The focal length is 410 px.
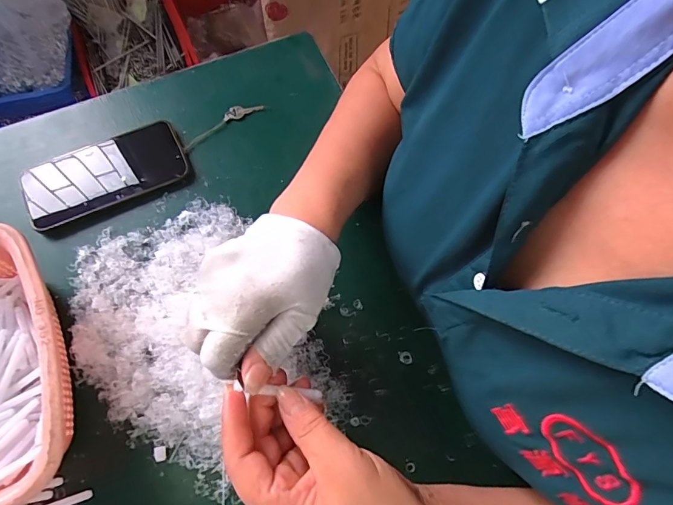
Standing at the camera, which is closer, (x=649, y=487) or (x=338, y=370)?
(x=649, y=487)

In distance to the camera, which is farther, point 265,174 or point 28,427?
point 265,174

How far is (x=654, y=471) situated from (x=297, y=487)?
16.8 cm

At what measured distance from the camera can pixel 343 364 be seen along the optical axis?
374 mm

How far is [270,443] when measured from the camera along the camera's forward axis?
257 mm

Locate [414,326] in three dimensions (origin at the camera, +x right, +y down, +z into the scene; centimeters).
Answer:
(7.0, 6.9, 38.9)

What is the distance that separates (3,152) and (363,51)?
74.9cm

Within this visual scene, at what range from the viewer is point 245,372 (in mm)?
249

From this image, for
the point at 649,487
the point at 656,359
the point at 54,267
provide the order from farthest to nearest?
the point at 54,267
the point at 649,487
the point at 656,359

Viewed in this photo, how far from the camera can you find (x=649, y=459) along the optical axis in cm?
19.3

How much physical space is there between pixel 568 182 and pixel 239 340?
19.2 cm

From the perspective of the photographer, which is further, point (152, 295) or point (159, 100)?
point (159, 100)

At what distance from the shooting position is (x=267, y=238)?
0.940 ft

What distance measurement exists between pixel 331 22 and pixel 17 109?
87.5 cm

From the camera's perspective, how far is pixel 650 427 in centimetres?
18.8

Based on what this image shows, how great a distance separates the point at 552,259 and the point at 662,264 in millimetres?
47

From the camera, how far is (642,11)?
0.153 m

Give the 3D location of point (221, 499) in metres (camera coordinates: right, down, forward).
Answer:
(-0.094, 0.200, 0.328)

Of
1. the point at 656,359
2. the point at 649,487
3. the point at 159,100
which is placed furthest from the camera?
the point at 159,100

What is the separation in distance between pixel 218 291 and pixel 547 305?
0.602 ft

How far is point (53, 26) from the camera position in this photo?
1059mm

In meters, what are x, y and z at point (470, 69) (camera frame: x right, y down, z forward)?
(0.077, -0.106, 0.247)

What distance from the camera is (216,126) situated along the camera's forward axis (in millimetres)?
443
